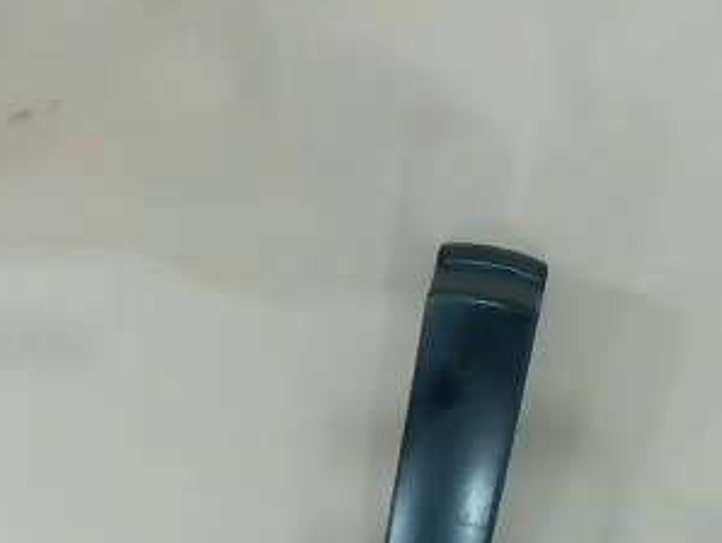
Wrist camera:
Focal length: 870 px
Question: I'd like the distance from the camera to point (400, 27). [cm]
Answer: 26.0

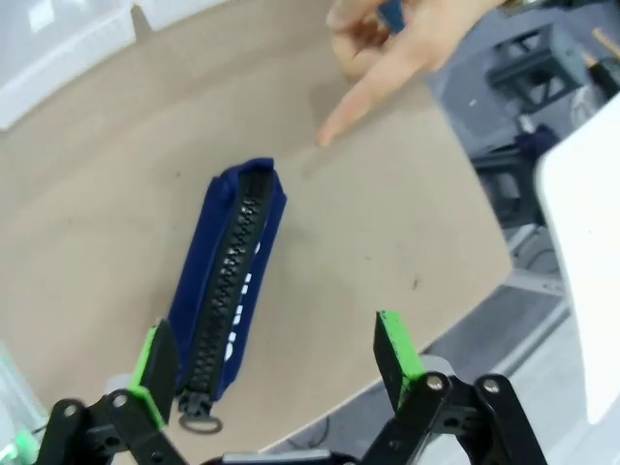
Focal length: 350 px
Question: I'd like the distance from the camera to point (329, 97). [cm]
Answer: 31.3

